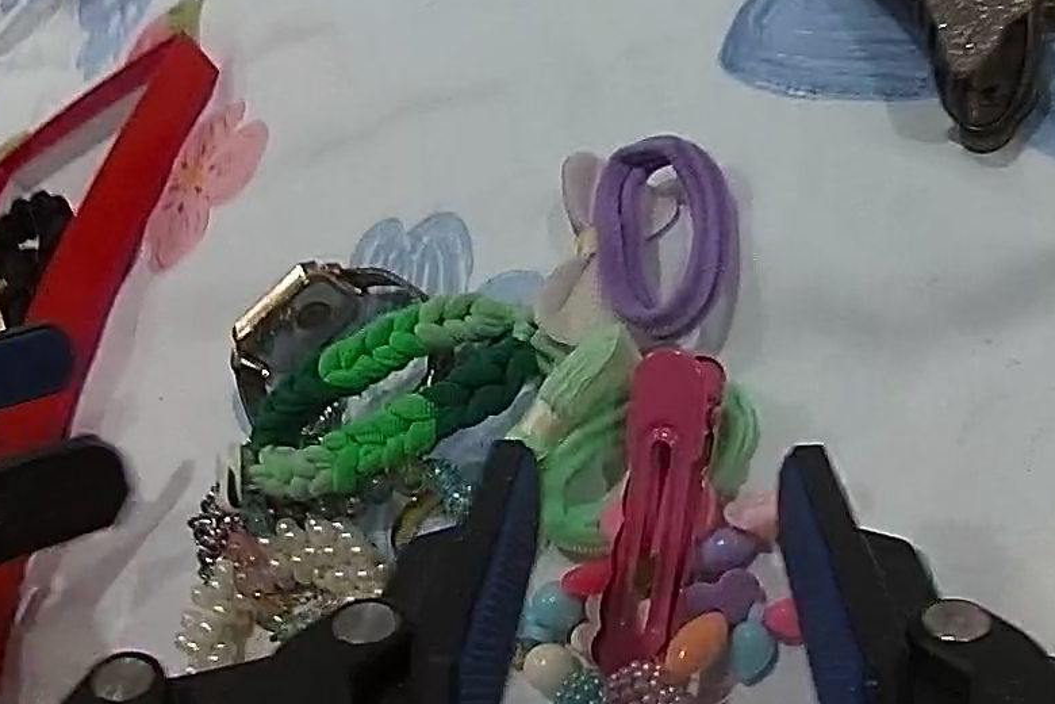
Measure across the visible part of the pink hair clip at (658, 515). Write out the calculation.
True size ≈ 1.7 cm
Endpoints: (623, 510), (715, 523)
Size in the image = √((715 − 623)² + (523 − 510)²) = 93 px
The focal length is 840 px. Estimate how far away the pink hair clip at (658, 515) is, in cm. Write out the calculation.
Distance = focal length × true size ÷ size in the image = 840 × 1.7 ÷ 93 = 15.4 cm
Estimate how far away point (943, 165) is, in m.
0.173
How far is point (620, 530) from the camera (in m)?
0.144
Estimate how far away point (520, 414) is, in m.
0.173
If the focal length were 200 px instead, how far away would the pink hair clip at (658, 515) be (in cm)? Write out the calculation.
Distance = focal length × true size ÷ size in the image = 200 × 1.7 ÷ 93 = 3.7 cm
